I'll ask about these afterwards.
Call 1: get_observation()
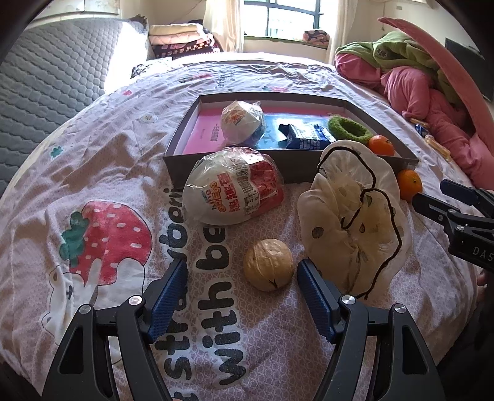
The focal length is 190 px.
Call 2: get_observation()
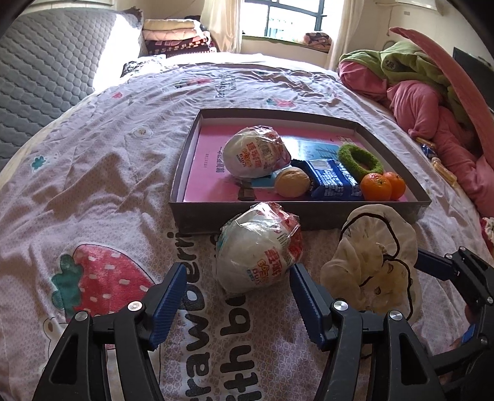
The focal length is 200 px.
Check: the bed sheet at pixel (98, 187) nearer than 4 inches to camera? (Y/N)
N
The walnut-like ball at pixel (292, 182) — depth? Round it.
~7 inches
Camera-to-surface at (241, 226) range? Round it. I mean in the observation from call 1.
~6 inches
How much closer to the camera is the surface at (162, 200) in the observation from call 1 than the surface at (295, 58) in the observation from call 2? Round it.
82 inches
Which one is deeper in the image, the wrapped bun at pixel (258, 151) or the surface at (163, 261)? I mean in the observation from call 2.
the wrapped bun at pixel (258, 151)
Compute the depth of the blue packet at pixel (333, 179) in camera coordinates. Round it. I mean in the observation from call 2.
~7 inches
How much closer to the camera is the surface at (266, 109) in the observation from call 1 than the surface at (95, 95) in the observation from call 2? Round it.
7 inches
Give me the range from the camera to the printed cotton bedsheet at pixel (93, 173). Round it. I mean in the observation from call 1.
~8 inches
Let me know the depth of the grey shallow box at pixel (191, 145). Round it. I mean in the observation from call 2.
~10 inches
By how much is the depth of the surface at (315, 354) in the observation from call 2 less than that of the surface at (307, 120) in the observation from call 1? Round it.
7 inches
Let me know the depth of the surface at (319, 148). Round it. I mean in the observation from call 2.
~11 inches
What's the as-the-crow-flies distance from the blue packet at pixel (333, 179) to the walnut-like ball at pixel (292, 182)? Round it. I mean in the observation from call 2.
~2 inches
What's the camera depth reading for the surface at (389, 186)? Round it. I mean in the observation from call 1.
~4 inches
